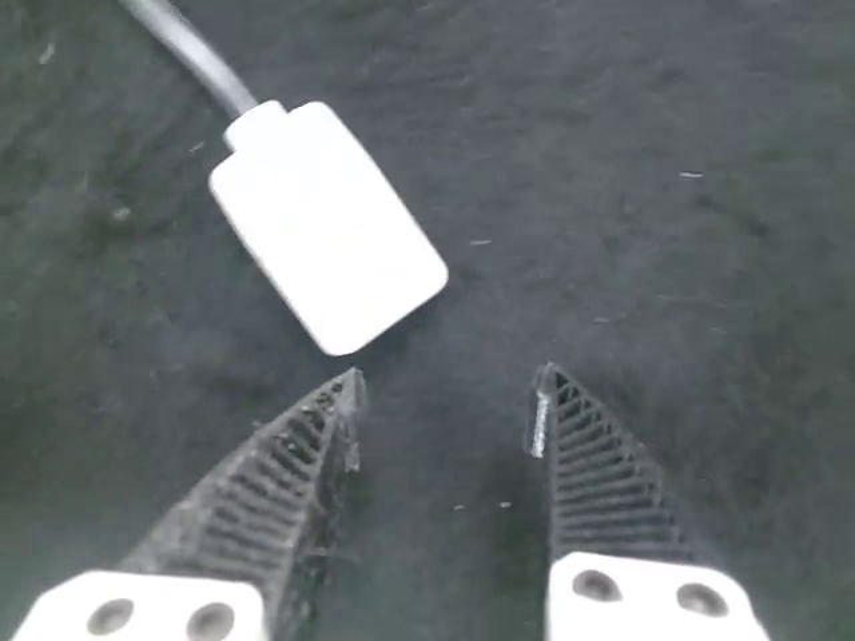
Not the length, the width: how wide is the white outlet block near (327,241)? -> 3.3 centimeters
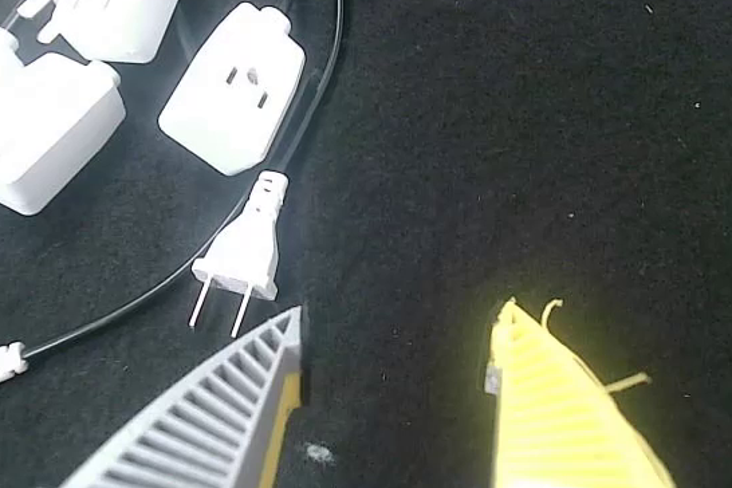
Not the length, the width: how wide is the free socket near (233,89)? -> 3.2 centimeters
